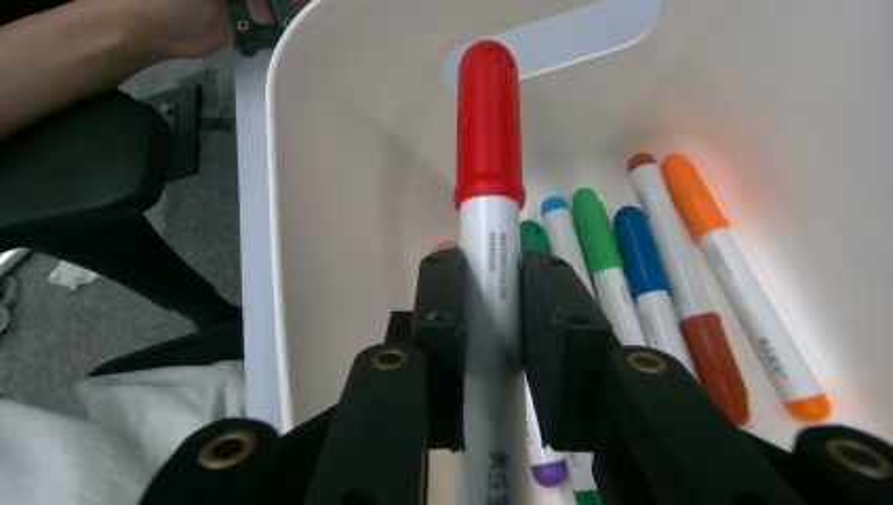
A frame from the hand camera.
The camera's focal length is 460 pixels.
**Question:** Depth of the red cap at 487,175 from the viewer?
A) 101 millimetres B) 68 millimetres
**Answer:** A)

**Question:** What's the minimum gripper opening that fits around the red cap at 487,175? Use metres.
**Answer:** 0.015 metres

